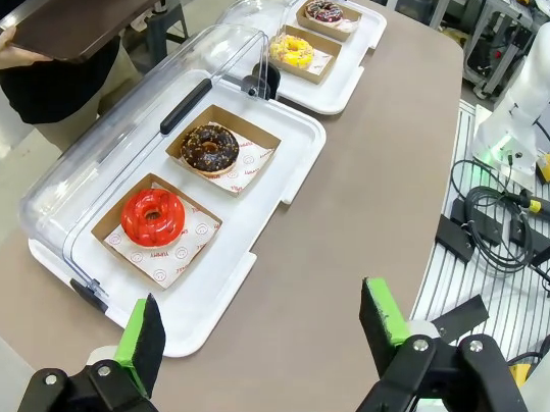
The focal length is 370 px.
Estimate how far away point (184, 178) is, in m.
0.584
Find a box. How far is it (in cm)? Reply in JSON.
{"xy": [351, 14], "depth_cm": 85.0}
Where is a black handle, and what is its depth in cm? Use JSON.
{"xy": [201, 90], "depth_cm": 42.0}
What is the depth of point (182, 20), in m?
1.850
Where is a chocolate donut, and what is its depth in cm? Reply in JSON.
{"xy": [210, 147], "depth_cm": 58.8}
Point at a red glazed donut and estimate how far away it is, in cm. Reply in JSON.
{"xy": [153, 213], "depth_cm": 51.9}
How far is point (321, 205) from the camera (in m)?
0.575
